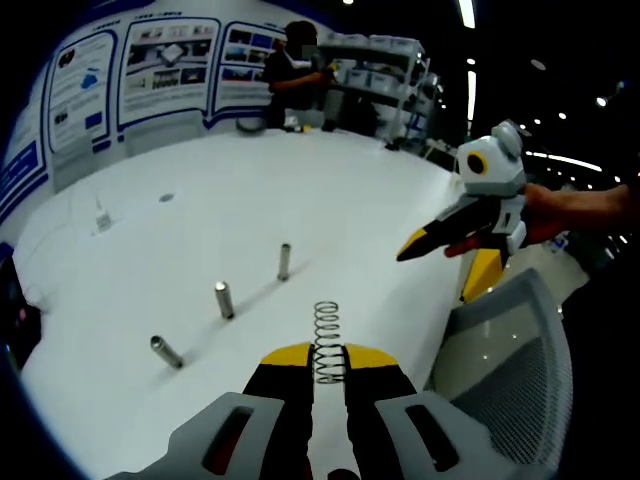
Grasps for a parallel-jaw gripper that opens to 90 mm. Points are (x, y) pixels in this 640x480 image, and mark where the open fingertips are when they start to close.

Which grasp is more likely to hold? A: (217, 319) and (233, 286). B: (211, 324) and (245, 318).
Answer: A

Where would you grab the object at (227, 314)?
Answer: [[206, 306], [244, 298]]

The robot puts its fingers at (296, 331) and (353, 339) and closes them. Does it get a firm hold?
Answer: Yes

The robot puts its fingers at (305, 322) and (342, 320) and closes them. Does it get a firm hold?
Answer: No

